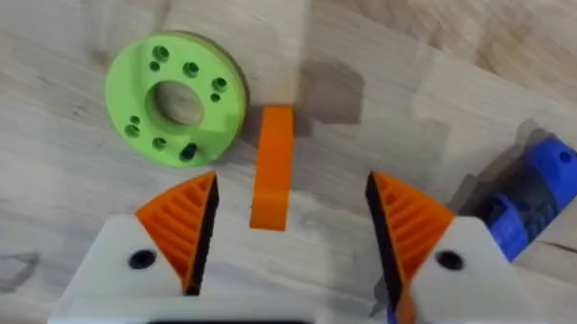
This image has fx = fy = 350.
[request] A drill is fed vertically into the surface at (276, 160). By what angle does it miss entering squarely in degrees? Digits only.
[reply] 72
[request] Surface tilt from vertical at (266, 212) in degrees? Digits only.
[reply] 81
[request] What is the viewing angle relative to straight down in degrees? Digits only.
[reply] 28
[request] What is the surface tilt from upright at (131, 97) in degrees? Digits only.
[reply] 86
